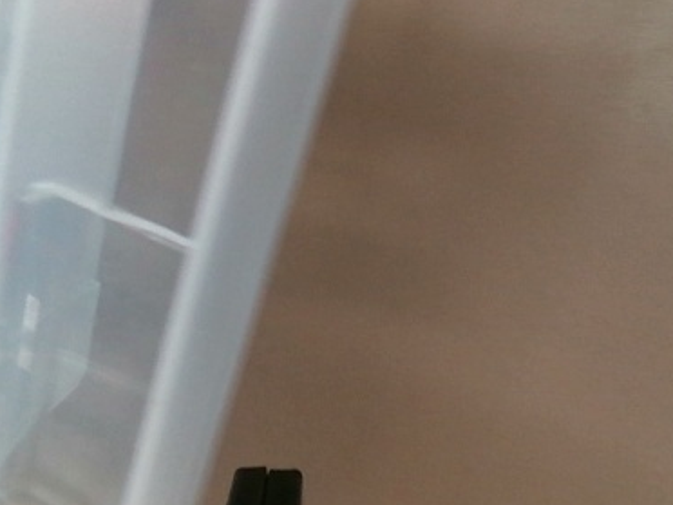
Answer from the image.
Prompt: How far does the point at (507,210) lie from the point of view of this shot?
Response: 27.8 cm

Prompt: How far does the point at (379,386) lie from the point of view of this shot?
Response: 31.5 cm

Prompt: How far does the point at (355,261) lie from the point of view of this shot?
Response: 30.3 cm

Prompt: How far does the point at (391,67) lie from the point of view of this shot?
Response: 27.6 cm

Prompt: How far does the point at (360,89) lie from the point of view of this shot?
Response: 28.2 cm

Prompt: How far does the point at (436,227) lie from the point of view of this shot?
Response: 28.8 cm

